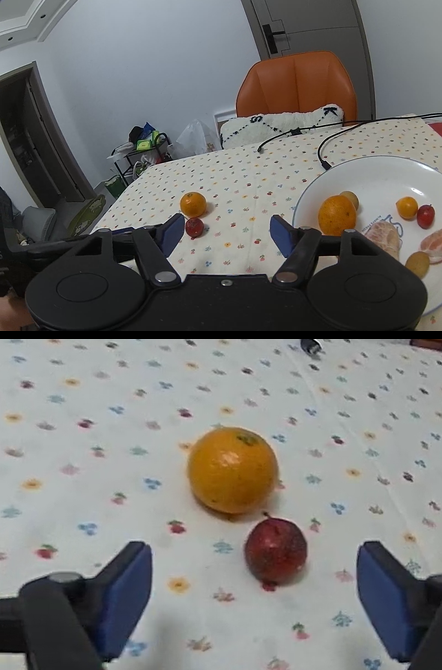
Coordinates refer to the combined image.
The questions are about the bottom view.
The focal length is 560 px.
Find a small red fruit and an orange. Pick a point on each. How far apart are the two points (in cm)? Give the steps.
Small red fruit: at (276, 550), depth: about 20.9 cm
Orange: at (232, 469), depth: about 22.8 cm
Difference across the image: about 3.4 cm
Depth difference = 22.8 - 20.9 = 1.9 cm
Straight-line distance = sqrt(difference across the image^2 + depth difference^2) = sqrt(3.4^2 + 1.9^2) = 3.9 cm
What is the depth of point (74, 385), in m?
0.29
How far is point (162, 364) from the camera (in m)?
0.34
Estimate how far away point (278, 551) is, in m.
0.21
